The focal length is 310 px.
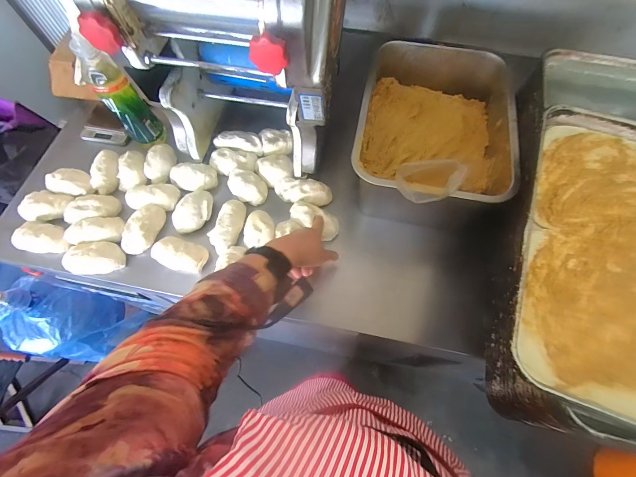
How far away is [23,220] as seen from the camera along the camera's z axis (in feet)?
2.026

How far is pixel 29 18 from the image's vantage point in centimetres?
108.7

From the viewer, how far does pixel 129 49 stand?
0.434 meters

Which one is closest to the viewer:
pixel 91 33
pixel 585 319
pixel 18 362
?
pixel 585 319

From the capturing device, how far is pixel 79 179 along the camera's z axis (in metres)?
0.673

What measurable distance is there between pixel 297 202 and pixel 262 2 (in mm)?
319

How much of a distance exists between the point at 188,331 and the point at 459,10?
96.6 centimetres

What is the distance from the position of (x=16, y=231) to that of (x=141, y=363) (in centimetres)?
53.6

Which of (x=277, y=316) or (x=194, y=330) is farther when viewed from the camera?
(x=277, y=316)

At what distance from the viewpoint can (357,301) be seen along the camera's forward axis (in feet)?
1.990

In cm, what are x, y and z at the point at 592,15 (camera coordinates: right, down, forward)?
(63.5, -51.4, 69.9)

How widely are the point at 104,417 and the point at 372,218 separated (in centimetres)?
49.9

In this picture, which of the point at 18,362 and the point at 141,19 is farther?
the point at 18,362

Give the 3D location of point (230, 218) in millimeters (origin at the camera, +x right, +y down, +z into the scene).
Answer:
(-165, -38, 588)

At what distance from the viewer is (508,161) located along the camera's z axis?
19.20 inches

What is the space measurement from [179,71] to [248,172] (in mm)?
202

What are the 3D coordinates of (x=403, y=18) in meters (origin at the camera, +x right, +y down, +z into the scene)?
(0.227, -0.579, 0.814)

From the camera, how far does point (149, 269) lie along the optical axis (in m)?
0.630

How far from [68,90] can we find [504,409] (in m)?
1.012

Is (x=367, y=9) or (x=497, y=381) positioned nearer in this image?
(x=497, y=381)

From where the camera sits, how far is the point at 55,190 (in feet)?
2.097

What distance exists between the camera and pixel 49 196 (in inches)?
24.39

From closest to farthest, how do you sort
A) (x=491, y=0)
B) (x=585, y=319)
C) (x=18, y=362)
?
(x=585, y=319)
(x=491, y=0)
(x=18, y=362)
